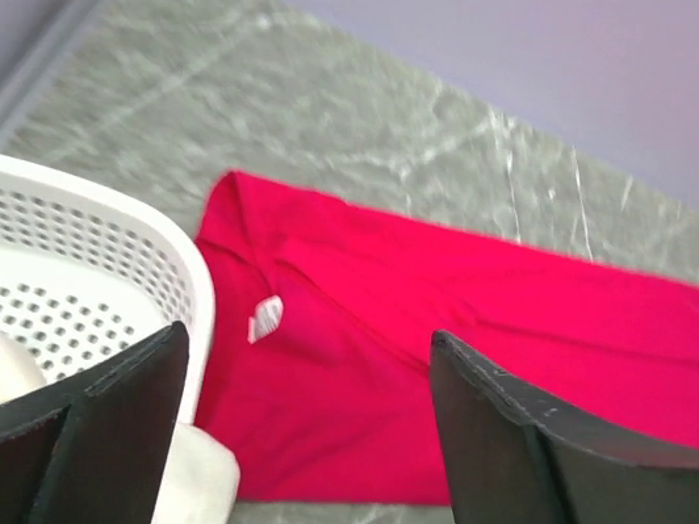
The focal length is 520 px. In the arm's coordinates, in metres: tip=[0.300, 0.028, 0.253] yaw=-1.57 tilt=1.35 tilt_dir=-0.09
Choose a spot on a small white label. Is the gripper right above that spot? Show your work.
Small white label: at (267, 318)
Spot straight below the gripper: (198, 445)
Offset right in the picture: about 0.038 m
Offset up in the picture: about 0.092 m
Picture right, in the arm's axes = (cos(yaw), sin(yaw)) = (cos(-1.57), sin(-1.57)) = (0.001, -1.000)
Picture up, in the arm's axes = (-sin(yaw), cos(yaw)) = (1.000, 0.001)
Move = offset right * picture right + offset up * picture up = 0.038 * (0.001, -1.000) + 0.092 * (1.000, 0.001) = (0.092, -0.038) m
Target = tip + move = (0.300, 0.028) + (0.092, -0.038) = (0.392, -0.010) m
Distance to move = sqrt(0.092^2 + (-0.038)^2) = 0.100 m
Lined up (within 0.02 m)? 0.100 >= 0.02, so no
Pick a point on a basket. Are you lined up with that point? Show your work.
Basket: at (30, 250)
Spot straight below the gripper: (198, 445)
Offset right in the picture: about -0.131 m
Offset up in the picture: about 0.121 m
Picture right, in the arm's axes = (cos(yaw), sin(yaw)) = (cos(-1.57), sin(-1.57)) = (0.001, -1.000)
Picture up, in the arm's axes = (-sin(yaw), cos(yaw)) = (1.000, 0.001)
Move = offset right * picture right + offset up * picture up = -0.131 * (0.001, -1.000) + 0.121 * (1.000, 0.001) = (0.121, 0.131) m
Target = tip + move = (0.300, 0.028) + (0.121, 0.131) = (0.421, 0.159) m
Distance to move = sqrt(0.121^2 + 0.131^2) = 0.178 m
Lined up (within 0.02 m)? 0.178 >= 0.02, so no
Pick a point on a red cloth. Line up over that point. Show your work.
Red cloth: at (319, 406)
Spot straight below the gripper: (198, 445)
Offset right in the picture: about 0.087 m
Offset up in the picture: about 0.034 m
Picture right, in the arm's axes = (cos(yaw), sin(yaw)) = (cos(-1.57), sin(-1.57)) = (0.001, -1.000)
Picture up, in the arm's axes = (-sin(yaw), cos(yaw)) = (1.000, 0.001)
Move = offset right * picture right + offset up * picture up = 0.087 * (0.001, -1.000) + 0.034 * (1.000, 0.001) = (0.034, -0.087) m
Target = tip + move = (0.300, 0.028) + (0.034, -0.087) = (0.334, -0.059) m
Distance to move = sqrt(0.034^2 + (-0.087)^2) = 0.093 m
Lined up before the move (within 0.02 m)? 0.093 >= 0.02, so no
